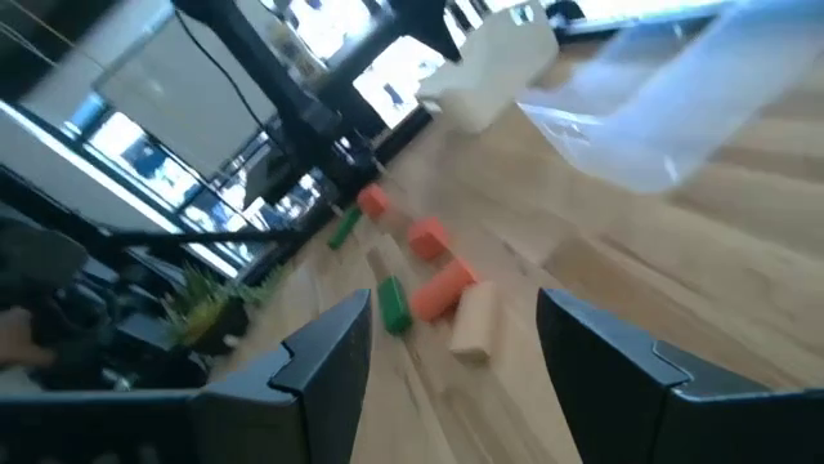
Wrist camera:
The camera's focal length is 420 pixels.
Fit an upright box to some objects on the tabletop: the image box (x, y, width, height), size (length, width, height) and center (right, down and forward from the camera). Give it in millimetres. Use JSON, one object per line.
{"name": "tan wooden block", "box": [449, 281, 52, 81], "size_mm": [62, 32, 16], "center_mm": [53, 71, 332]}

